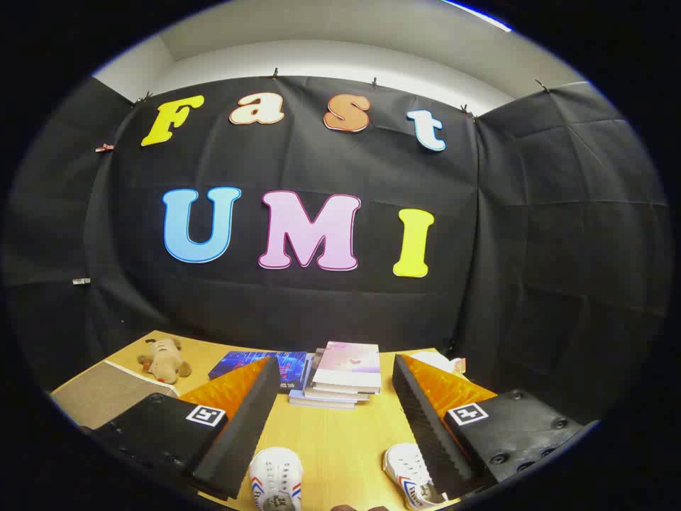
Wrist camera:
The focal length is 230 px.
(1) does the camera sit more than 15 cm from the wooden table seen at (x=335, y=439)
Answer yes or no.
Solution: yes
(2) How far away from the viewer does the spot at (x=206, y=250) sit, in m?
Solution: 0.772 m or so.
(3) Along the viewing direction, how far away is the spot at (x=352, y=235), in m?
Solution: Looks like 0.844 m.
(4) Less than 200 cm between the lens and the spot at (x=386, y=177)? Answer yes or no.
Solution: yes
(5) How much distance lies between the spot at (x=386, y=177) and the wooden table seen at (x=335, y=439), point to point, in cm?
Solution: Best guess: 95.6 cm.
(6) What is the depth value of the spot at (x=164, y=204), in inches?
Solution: I'd estimate 29.0 in.
